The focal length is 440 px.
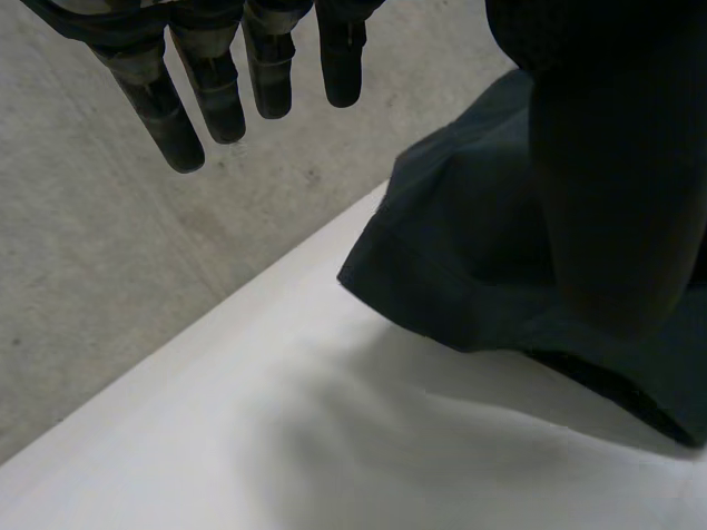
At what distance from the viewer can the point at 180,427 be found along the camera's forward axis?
1.016 ft

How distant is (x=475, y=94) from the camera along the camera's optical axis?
0.855 meters

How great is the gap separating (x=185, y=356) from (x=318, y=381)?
0.240 meters

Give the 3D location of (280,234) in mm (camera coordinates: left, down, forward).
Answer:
(106, -44, 635)

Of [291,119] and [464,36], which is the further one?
[464,36]

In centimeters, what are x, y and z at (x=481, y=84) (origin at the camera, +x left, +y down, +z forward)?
(-25.3, -35.8, 86.3)

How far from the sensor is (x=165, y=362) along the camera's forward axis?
0.476 metres

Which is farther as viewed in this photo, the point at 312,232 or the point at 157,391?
the point at 312,232

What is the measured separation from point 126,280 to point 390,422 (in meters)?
0.441

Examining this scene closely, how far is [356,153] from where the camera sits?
2.320 feet

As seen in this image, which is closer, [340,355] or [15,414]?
[340,355]

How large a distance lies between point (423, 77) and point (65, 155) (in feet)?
1.898

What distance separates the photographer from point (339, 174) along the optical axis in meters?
0.689

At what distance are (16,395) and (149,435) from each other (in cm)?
26.0

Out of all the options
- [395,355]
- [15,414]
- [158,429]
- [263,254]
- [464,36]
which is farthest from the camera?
[464,36]

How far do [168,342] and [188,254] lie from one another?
0.377 feet

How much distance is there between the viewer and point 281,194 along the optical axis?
0.637 m

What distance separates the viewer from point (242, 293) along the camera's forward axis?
22.33 inches

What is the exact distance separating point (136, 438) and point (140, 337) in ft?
0.747

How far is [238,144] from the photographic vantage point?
60.5 centimetres

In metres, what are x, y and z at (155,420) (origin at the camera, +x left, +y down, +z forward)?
(0.159, 0.125, 0.347)

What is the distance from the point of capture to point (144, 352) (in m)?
0.537

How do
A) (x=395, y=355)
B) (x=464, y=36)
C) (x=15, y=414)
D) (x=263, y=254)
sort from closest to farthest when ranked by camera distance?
(x=395, y=355) < (x=15, y=414) < (x=263, y=254) < (x=464, y=36)
